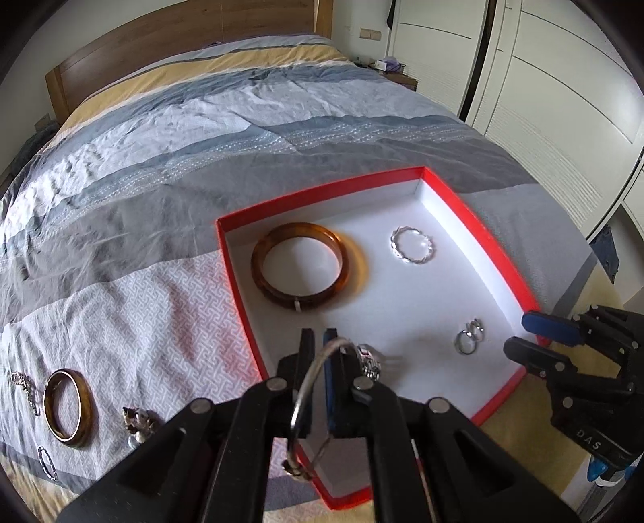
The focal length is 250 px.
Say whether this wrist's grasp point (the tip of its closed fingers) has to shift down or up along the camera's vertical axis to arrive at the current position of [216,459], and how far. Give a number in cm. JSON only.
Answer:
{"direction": "down", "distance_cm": 2.4}

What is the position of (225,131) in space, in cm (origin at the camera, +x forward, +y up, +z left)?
(34.8, 23.5, 15.8)

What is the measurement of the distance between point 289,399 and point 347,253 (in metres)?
0.144

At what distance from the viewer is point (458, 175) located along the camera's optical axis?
11.38 inches

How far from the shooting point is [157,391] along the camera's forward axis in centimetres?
13.4

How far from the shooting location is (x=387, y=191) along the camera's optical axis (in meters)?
0.224

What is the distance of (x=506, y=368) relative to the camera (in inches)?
6.00

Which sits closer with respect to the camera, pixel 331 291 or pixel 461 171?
pixel 331 291

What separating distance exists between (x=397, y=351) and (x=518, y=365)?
0.404 ft

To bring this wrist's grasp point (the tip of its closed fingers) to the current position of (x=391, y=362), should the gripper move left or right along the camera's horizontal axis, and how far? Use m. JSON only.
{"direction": "right", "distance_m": 0.050}

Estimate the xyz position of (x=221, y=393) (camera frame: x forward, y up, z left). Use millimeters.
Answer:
(142, -82, 65)

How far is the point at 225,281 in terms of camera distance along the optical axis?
18.7 cm

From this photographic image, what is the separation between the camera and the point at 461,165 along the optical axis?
0.314 meters

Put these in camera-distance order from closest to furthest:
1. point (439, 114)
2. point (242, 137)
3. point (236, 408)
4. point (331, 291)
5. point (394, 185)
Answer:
point (236, 408), point (331, 291), point (394, 185), point (242, 137), point (439, 114)

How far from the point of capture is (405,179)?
0.222 meters

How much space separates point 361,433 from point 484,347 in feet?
0.513

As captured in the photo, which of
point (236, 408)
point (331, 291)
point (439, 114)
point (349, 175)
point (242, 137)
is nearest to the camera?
point (236, 408)

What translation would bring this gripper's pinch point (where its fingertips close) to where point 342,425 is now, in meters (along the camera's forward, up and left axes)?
(-0.065, -0.013, -0.007)

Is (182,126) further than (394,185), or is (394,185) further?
(182,126)

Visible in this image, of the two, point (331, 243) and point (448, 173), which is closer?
point (331, 243)

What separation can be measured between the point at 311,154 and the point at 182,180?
170mm

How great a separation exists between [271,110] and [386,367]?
18.66 inches

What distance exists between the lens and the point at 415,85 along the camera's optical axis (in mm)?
1190

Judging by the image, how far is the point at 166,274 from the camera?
18.5 cm

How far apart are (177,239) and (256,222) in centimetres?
9.0

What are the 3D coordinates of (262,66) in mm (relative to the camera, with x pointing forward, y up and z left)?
(746, 850, 235)

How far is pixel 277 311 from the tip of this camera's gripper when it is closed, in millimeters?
53
